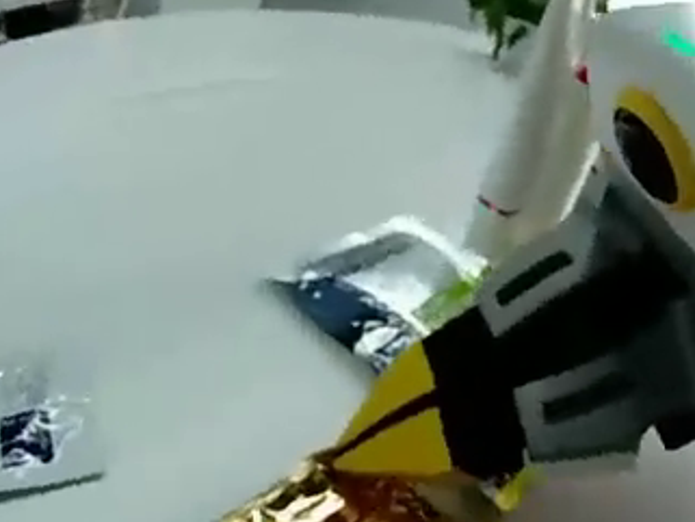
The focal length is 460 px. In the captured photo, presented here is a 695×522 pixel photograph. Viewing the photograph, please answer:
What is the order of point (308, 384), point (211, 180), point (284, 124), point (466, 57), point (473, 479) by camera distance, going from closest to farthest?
1. point (473, 479)
2. point (308, 384)
3. point (211, 180)
4. point (284, 124)
5. point (466, 57)

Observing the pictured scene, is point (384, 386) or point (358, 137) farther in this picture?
point (358, 137)

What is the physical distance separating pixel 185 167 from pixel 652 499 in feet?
1.137

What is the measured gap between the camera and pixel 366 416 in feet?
0.483

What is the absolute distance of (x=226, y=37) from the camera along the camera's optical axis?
2.266ft

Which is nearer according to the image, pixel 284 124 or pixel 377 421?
pixel 377 421

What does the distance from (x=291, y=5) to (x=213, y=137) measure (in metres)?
3.398

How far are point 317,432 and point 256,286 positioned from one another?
0.085m

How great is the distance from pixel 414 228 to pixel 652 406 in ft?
0.686

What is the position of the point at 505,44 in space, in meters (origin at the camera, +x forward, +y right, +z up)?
(0.906, 0.351, 0.492)

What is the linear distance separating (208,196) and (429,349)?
19.1 centimetres

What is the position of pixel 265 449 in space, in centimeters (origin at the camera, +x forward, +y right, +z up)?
(15.4, -3.0, -6.8)

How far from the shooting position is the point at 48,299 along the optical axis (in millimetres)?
189

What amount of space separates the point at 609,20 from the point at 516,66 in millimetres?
989

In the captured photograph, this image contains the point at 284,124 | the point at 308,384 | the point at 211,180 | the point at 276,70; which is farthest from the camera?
the point at 276,70

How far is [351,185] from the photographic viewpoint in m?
0.325

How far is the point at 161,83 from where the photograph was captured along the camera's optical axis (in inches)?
18.07

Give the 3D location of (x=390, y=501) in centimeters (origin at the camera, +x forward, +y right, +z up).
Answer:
(14.4, 1.6, -8.3)

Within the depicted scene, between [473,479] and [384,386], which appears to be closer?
[473,479]

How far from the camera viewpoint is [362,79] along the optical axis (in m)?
0.580

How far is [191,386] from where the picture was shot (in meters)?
0.169

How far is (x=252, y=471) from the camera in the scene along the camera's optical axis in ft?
0.480

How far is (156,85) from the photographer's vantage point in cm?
45.3
